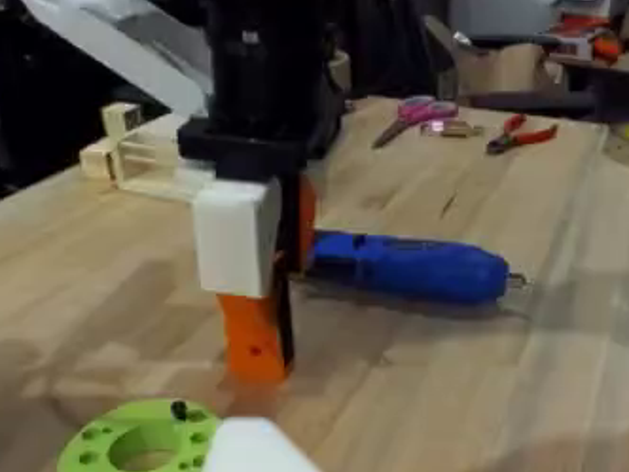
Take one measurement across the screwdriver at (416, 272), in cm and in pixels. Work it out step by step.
Actual size ≈ 4.5 cm
Edge pixels: (414, 298), (420, 239)
Apparent size = √((420 - 414)² + (298 - 239)²) = 59 px
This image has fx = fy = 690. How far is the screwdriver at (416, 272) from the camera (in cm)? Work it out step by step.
Depth = focal length · actual size / apparent size = 690 · 4.5 / 59 = 52.6 cm
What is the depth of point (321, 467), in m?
0.390
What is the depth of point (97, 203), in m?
0.686
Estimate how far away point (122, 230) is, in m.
0.638
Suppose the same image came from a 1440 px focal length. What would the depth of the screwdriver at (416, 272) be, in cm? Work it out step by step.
Depth = focal length · actual size / apparent size = 1440 · 4.5 / 59 = 109.8 cm
